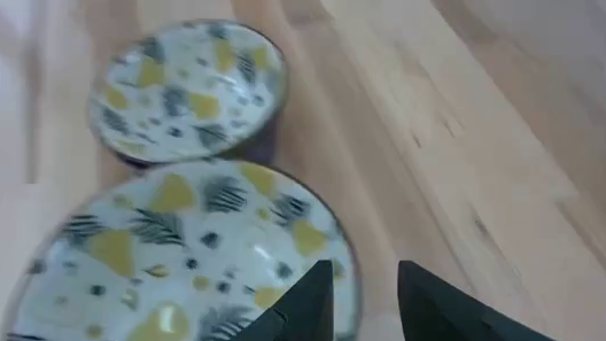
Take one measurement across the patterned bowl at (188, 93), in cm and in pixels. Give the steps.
Physical span ≈ 12.2 cm
Edges: (89, 103), (285, 79)
Apparent span = √((285 − 89)² + (103 − 79)²) = 197 px
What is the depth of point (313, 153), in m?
0.272
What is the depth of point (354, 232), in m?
0.240
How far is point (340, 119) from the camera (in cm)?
28.5
